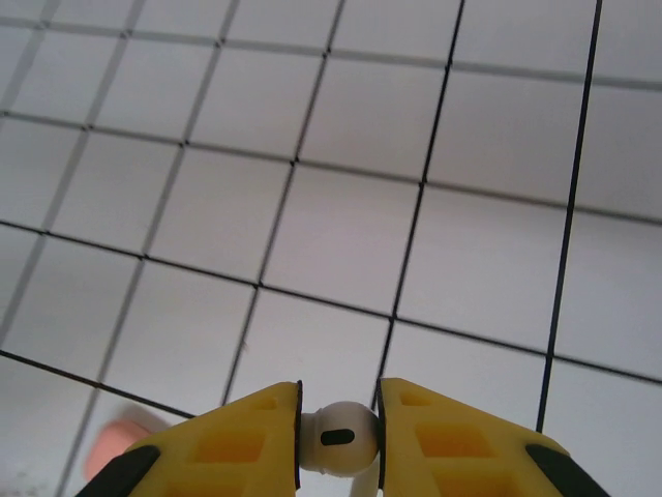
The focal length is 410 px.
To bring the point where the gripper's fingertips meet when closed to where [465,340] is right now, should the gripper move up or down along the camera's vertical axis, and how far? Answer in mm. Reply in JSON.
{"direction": "down", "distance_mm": 22}

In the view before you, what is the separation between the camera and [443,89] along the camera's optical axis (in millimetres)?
312

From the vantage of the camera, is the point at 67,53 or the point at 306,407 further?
the point at 67,53

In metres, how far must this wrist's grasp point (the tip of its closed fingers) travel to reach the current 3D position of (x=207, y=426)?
0.033

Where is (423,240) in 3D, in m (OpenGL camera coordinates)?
(0.065, 0.008, -0.286)

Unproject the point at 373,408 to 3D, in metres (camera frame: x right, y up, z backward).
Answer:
(0.028, -0.101, -0.264)

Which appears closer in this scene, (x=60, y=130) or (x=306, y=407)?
(x=306, y=407)

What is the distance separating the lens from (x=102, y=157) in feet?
1.156

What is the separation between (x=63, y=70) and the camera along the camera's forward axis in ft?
1.265

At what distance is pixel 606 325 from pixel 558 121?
145 millimetres

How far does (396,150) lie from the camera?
1.005 feet

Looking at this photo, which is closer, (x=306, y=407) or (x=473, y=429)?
(x=473, y=429)

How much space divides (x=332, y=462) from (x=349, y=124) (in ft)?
0.904

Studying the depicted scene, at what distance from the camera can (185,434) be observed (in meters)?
0.067

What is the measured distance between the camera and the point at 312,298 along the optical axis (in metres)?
0.289

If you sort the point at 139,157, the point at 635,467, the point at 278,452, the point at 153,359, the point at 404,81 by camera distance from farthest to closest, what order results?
the point at 139,157 > the point at 404,81 > the point at 153,359 > the point at 635,467 > the point at 278,452

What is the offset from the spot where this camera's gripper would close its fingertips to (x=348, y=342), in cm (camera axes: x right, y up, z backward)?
(1.0, -2.6, -18.5)

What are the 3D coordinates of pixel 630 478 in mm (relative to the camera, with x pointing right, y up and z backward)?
(171, -129, -231)

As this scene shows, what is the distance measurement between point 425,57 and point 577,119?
122mm

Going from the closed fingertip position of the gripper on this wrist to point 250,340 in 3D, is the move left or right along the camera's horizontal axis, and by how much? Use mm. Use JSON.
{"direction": "left", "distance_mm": 59}

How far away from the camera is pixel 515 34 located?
31.3cm

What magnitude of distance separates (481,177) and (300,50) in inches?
7.31

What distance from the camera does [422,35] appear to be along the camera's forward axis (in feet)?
1.073

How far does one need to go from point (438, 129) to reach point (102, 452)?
0.324 meters

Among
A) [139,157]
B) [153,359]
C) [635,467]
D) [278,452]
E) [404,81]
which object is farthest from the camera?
[139,157]

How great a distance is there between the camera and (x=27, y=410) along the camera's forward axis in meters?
0.305

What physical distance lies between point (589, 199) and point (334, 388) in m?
0.213
